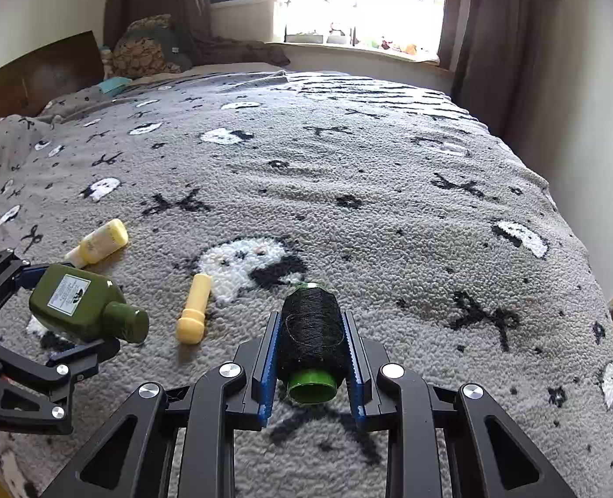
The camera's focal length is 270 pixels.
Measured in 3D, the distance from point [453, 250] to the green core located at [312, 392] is 22 centimetres.
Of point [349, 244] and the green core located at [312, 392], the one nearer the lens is the green core located at [312, 392].
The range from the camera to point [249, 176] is 33 centimetres.
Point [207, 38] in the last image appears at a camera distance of 111 centimetres.
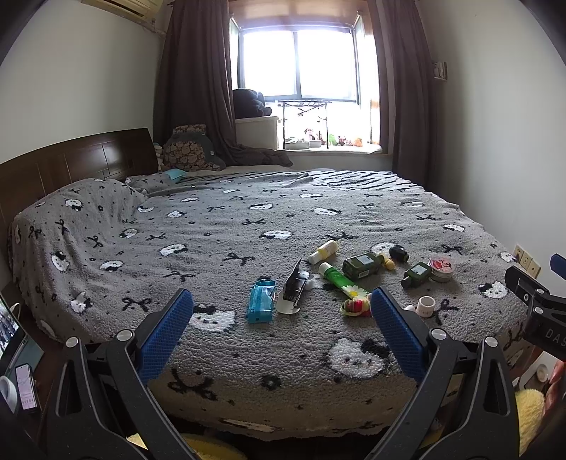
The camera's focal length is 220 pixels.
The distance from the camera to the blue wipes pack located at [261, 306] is 35 centimetres.
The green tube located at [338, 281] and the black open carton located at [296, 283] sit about 8 centimetres from each other.
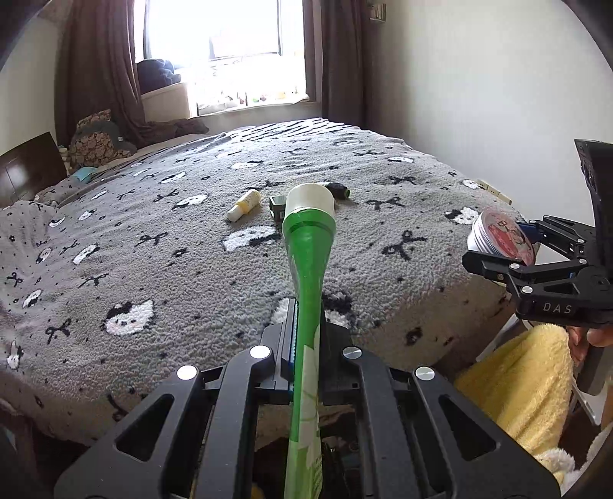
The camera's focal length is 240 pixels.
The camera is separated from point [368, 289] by 28 centimetres.
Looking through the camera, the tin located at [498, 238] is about 14 centimetres away.
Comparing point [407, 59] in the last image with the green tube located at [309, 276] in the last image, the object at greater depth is point [407, 59] in the last image.
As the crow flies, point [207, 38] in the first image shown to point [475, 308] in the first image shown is 170 centimetres.
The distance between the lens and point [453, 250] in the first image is 25 centimetres.
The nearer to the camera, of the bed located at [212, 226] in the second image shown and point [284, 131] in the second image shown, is the bed located at [212, 226] in the second image shown.
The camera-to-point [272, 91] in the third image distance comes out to 205 centimetres.
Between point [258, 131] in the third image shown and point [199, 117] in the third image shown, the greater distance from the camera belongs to point [199, 117] in the third image shown.
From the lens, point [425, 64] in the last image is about 109 centimetres away.
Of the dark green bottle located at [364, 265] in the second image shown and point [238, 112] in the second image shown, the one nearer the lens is the dark green bottle located at [364, 265] in the second image shown.
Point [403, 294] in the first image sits 21 centimetres from the camera.
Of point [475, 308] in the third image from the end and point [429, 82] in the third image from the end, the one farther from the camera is point [429, 82] in the third image from the end.
